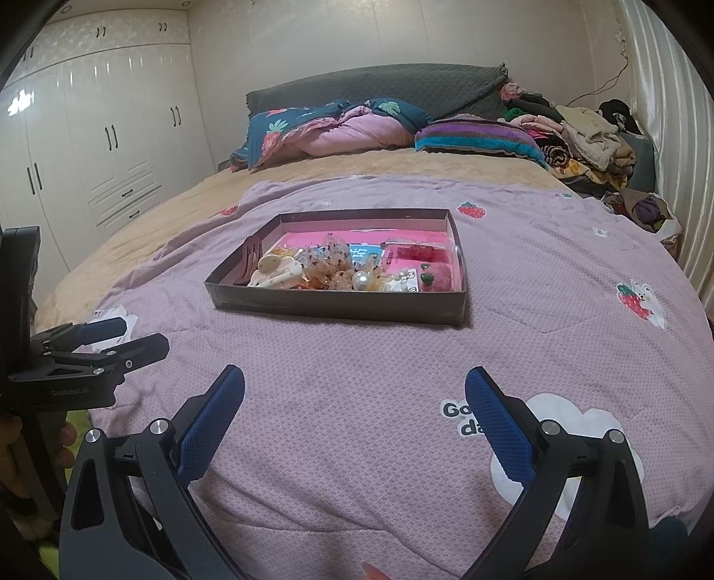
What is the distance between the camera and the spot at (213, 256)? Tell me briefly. About 44.5 cm.
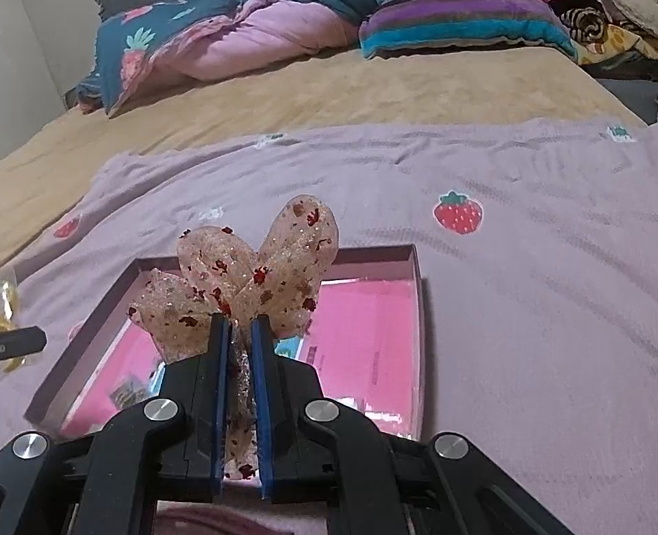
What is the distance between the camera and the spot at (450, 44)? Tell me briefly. About 99.0 cm.
